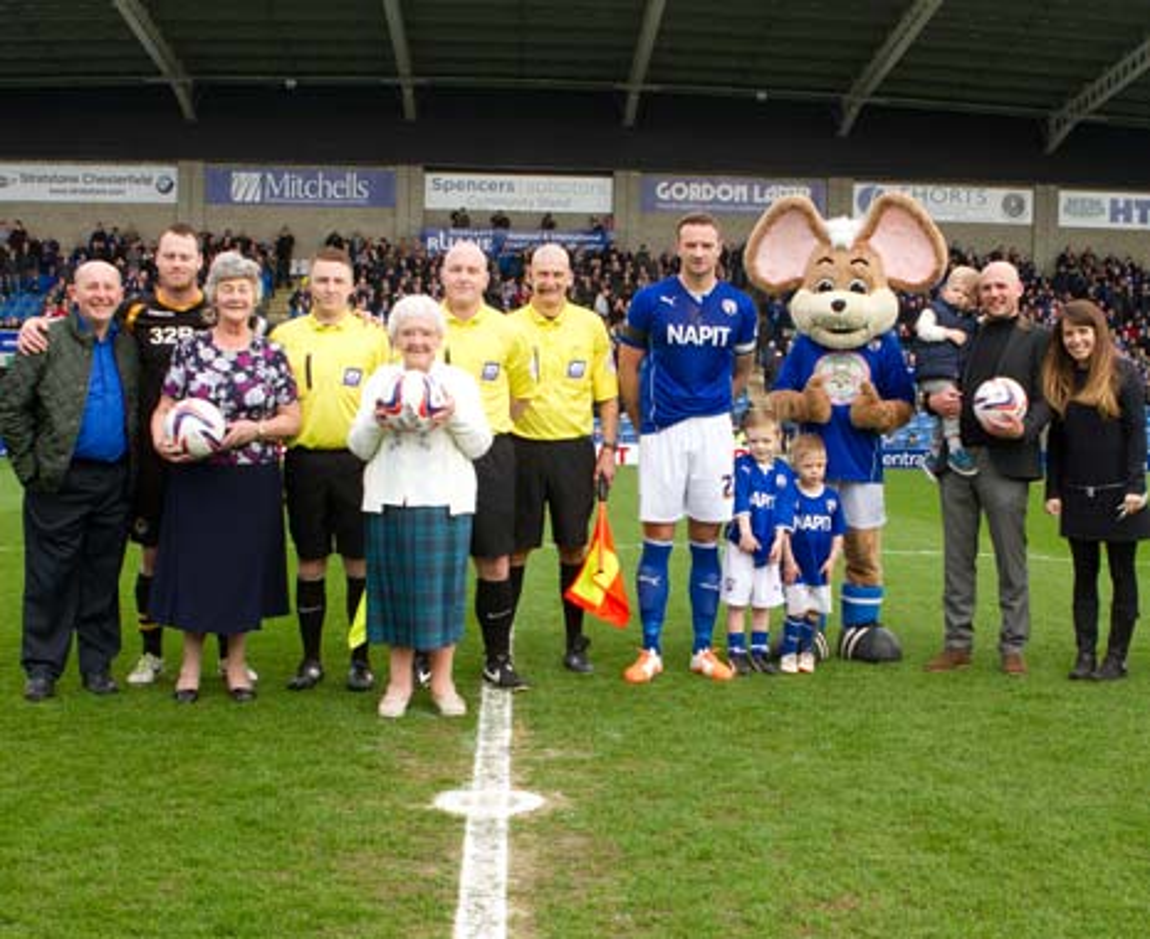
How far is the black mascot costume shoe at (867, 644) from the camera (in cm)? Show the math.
Edges: (839, 646), (900, 646)
Physical size parallel to the image plane ≈ 30.7 cm
Size in pixels = 900 − 839 = 61 px
Focal length ≈ 1390 px
Depth = focal length × physical size ÷ size in pixels = 1390 × 30.7 ÷ 61 = 699.6 cm
